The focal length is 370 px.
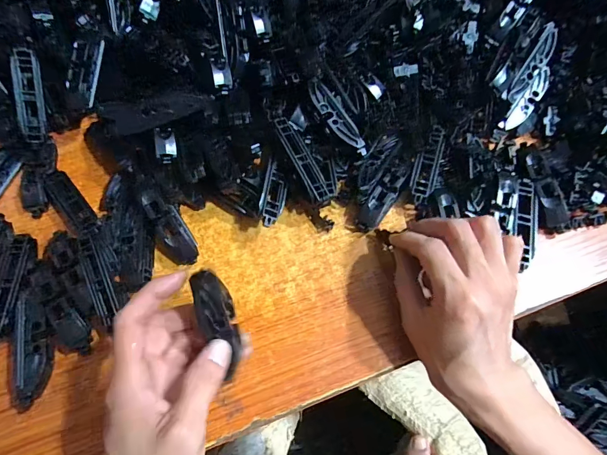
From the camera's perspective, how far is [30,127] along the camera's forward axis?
1.029ft

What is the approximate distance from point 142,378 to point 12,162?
0.259m

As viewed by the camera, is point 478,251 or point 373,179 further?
point 373,179

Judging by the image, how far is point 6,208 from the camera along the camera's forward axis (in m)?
0.312

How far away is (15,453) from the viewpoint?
24.0 centimetres

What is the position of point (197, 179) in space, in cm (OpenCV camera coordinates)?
(-8.2, -3.8, 28.5)

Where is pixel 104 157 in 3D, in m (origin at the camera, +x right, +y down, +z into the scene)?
(-0.185, -0.065, 0.338)

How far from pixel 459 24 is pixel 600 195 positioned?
0.627 ft

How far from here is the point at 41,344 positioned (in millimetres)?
256

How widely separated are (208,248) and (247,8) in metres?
0.208

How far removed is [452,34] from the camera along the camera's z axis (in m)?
0.343

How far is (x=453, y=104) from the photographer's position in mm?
340

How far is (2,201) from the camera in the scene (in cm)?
31.5

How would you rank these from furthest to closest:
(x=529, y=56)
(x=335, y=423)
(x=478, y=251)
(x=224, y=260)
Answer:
(x=335, y=423)
(x=529, y=56)
(x=224, y=260)
(x=478, y=251)

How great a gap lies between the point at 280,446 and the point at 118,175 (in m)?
0.385

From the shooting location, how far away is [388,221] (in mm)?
313

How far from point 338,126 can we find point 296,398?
0.695ft

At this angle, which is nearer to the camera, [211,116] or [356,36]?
[211,116]

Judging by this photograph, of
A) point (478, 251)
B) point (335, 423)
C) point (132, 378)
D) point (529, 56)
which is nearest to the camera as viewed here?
point (132, 378)

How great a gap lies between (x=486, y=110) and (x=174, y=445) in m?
0.349

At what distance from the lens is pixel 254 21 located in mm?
316

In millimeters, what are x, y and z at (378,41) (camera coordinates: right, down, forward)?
(71, -176, 351)
